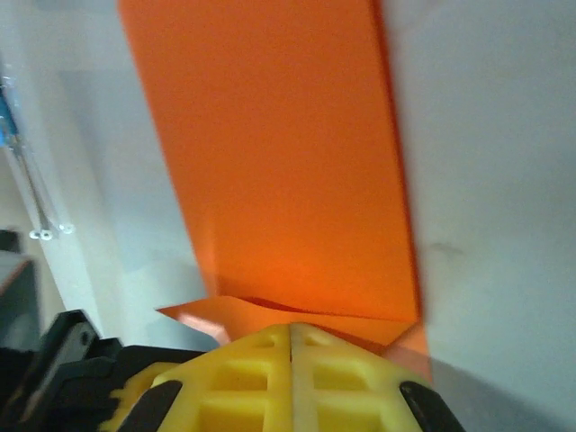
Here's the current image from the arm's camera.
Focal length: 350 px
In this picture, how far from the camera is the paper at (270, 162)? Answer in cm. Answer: Maybe 9.7 cm.
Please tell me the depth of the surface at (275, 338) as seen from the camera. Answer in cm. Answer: About 8.2 cm from the camera.
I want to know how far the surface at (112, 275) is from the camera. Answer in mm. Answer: Roughly 280 mm from the viewpoint.
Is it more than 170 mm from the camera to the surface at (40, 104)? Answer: Yes.
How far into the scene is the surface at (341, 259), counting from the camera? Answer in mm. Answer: About 88 mm.
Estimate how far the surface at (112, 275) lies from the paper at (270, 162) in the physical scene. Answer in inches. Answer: roughly 9.3 in
